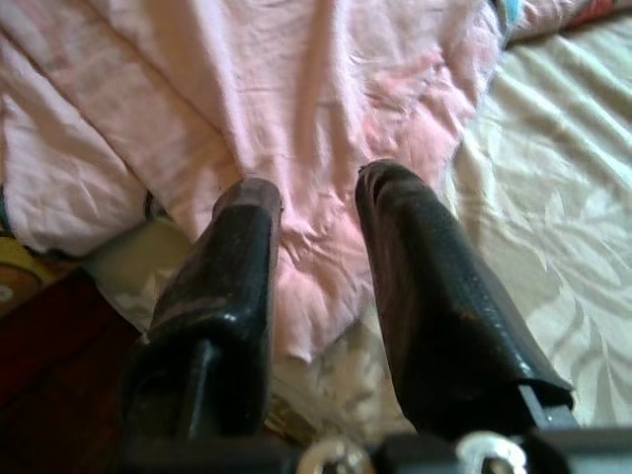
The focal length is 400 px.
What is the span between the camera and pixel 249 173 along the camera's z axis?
233 millimetres

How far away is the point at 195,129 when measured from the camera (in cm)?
24.2

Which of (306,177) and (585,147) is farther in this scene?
(585,147)

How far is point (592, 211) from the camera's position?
0.26m

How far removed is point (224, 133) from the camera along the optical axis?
0.773 feet

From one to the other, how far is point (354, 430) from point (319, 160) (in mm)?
167

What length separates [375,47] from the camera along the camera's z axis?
266 millimetres

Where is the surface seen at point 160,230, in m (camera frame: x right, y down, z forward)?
(-0.101, -0.002, 0.260)

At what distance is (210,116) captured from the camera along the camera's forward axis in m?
0.24

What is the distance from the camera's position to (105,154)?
24.5 cm

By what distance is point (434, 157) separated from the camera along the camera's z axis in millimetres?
253

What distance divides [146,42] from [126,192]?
9.7 cm

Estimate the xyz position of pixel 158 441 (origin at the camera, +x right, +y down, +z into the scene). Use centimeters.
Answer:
(-2.3, 3.1, 5.8)

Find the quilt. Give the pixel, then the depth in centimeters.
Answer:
(326, 109), 24.6 centimeters

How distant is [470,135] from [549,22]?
0.485 feet

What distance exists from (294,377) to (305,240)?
0.09 m
